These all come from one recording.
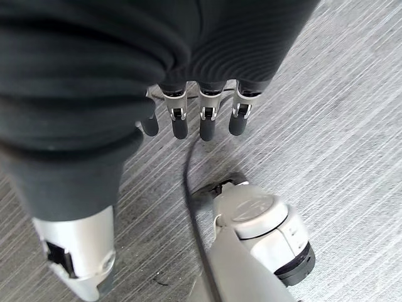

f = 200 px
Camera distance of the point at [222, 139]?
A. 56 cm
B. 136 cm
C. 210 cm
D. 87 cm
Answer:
A
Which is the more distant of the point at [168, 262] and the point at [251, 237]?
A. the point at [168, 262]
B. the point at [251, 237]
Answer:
A
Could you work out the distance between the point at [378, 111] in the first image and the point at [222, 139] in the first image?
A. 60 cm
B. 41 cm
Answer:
B
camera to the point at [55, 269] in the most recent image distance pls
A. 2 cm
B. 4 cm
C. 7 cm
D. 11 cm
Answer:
C
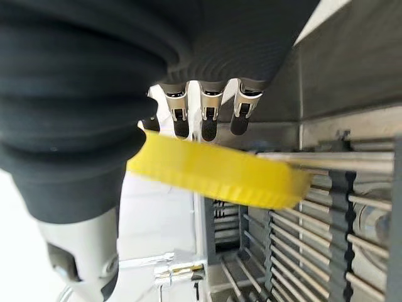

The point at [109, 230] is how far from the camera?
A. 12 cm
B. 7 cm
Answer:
B
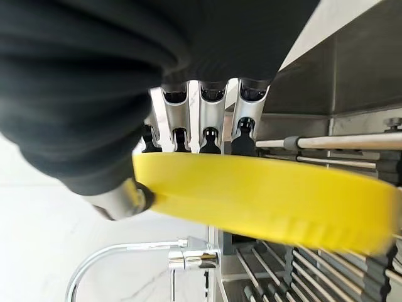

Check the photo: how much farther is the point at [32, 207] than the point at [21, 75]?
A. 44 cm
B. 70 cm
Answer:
A
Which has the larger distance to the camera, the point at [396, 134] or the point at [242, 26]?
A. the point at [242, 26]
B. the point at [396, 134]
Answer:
B
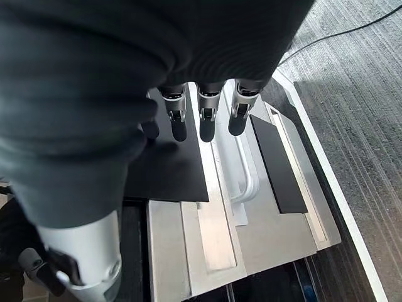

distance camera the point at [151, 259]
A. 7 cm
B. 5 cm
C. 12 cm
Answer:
C
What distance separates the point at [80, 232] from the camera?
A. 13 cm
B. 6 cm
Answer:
B
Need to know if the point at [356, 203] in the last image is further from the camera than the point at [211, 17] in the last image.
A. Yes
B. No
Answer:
A
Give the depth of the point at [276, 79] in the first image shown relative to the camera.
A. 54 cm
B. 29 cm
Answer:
A
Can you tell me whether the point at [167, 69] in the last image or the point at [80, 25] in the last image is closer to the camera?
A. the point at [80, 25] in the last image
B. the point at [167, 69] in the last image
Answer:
A
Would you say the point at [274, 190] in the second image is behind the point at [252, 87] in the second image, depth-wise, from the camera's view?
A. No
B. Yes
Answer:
B
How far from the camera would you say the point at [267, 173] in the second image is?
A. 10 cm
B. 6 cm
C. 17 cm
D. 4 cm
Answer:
C
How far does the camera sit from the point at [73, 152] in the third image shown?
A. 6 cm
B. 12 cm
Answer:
A
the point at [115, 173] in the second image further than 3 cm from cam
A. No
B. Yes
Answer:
B
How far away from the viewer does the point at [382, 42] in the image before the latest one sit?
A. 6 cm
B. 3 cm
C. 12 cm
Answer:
C
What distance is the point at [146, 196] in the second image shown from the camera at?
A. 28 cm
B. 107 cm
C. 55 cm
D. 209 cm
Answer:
C
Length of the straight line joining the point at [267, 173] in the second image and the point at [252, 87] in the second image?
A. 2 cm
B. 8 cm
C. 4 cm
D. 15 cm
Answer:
B
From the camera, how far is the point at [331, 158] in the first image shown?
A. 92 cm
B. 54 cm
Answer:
B
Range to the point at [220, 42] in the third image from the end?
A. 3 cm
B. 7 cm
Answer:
B
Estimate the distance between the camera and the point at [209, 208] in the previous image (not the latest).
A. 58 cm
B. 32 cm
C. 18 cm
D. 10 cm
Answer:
D
